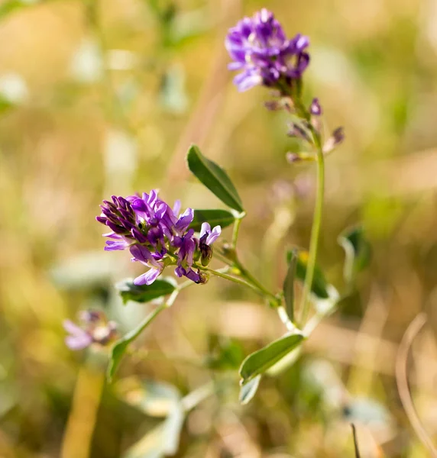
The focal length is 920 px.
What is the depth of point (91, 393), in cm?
33.2
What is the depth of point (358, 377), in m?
0.33
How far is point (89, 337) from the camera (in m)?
0.25
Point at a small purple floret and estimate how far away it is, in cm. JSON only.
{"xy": [89, 330], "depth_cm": 25.1}
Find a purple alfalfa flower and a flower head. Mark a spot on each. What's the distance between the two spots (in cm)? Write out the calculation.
Purple alfalfa flower: at (265, 53), depth ≈ 22.0 cm
Flower head: at (156, 236), depth ≈ 19.7 cm
Gap across the image ≈ 5.0 cm
Depth gap = 22.0 - 19.7 = 2.3 cm
Total distance = sqrt(gap across the image^2 + depth gap^2) = sqrt(5.0^2 + 2.3^2) = 5.5 cm
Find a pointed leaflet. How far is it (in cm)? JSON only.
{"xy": [128, 340], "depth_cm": 21.8}
